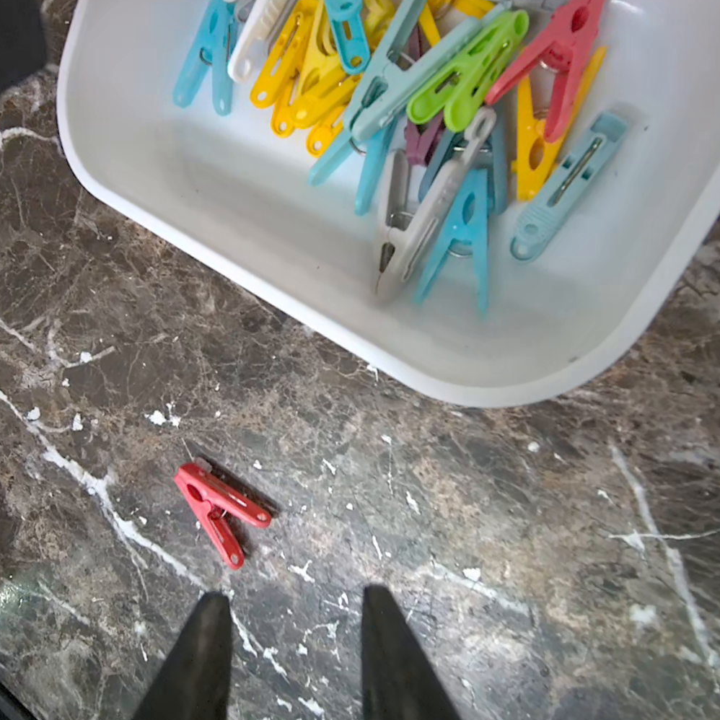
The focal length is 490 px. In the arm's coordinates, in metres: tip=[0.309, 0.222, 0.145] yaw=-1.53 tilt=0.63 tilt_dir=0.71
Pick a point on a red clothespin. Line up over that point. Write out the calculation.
Red clothespin: at (562, 49)
Spot straight below the gripper: (419, 465)
Error right in the picture ≈ 0.055 m
Error up in the picture ≈ 0.152 m
Picture right, in the arm's axes = (cos(yaw), sin(yaw)) = (cos(-1.53), sin(-1.53)) = (0.041, -0.999)
Picture up, in the arm's axes = (-sin(yaw), cos(yaw)) = (0.999, 0.041)
Move = error right × picture right + error up × picture up = 0.055 × (0.041, -0.999) + 0.152 × (0.999, 0.041) = (0.154, -0.049) m
Goal = tip + move = (0.309, 0.222) + (0.154, -0.049) = (0.463, 0.173) m
Length of the move = √(0.154² + (-0.049)²) = 0.162 m
Lined up already (within 0.02 m)? 0.162 ≥ 0.02, so no
